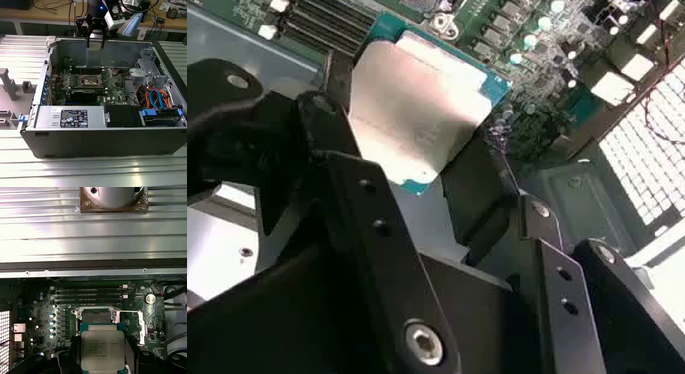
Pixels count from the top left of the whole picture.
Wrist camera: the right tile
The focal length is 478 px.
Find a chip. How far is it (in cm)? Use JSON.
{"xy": [418, 111], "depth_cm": 14.6}
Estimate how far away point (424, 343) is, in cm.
6.3
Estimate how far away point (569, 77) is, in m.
0.321
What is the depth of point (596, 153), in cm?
31.2
